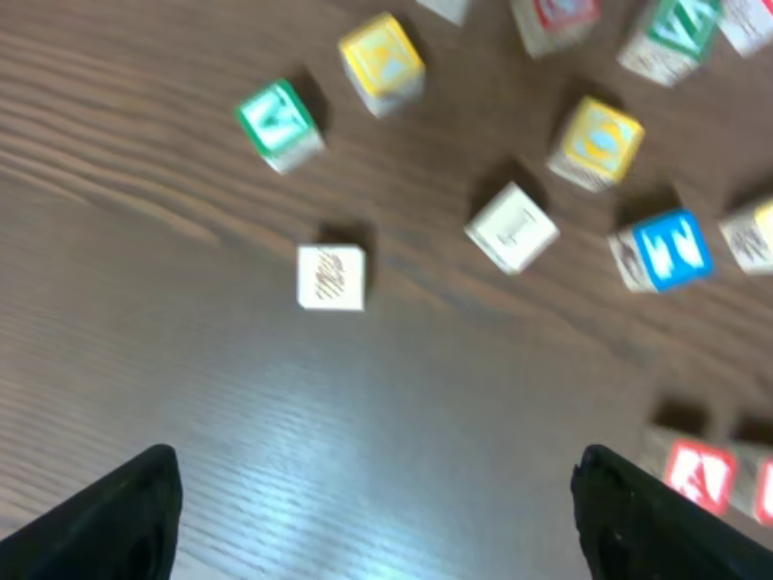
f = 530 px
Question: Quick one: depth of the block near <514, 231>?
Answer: Roughly 25 cm.

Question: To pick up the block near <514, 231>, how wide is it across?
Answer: The block near <514, 231>: about 3 cm.

